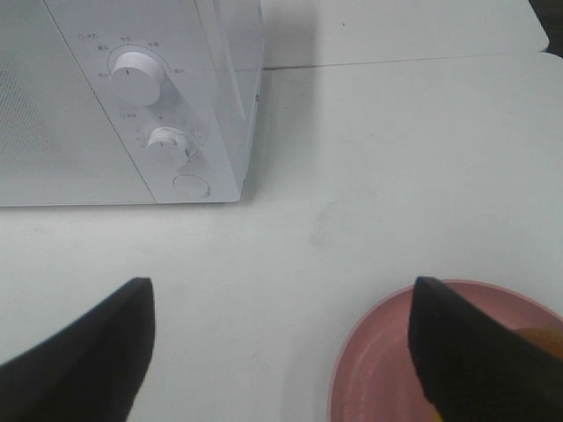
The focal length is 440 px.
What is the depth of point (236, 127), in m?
0.440
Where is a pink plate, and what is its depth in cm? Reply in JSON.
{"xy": [376, 387], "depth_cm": 34.8}
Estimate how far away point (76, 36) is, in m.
0.314
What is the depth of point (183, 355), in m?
0.384
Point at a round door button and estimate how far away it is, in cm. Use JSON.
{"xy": [137, 75], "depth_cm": 31.8}
